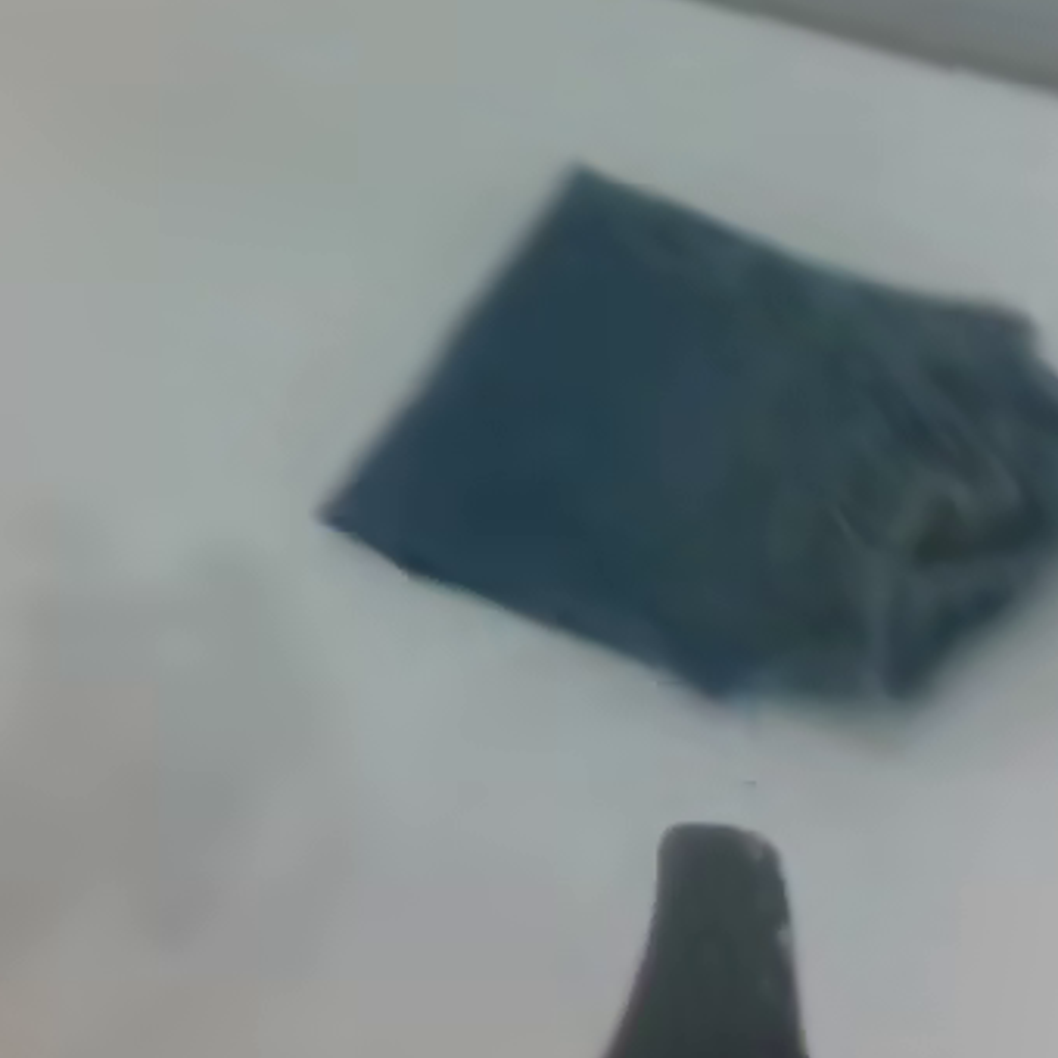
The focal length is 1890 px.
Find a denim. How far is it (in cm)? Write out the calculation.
Position in the image: (732, 462)
Endpoints: (456, 338), (1038, 576)
Size in pixels = √((1038 - 456)² + (576 - 338)²) = 629 px
True size ≈ 27.4 cm
Distance from the camera = focal length · true size / size in pixels = 1890 · 27.4 / 629 = 82.3 cm
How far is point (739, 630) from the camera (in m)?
0.727
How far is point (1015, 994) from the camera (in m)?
0.643
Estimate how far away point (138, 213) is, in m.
0.931
